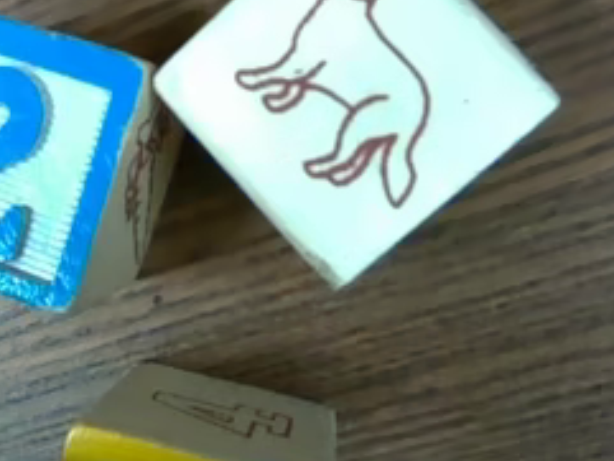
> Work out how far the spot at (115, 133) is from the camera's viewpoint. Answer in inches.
It's about 3.4in away.
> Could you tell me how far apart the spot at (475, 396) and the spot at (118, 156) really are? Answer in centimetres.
6.0cm or so.
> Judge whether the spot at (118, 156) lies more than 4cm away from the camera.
Yes
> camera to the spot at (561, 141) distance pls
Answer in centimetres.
Its depth is about 11.3cm.
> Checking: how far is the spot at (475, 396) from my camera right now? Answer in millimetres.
It's 116mm away.
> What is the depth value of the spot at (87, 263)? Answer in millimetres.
It's 88mm away.
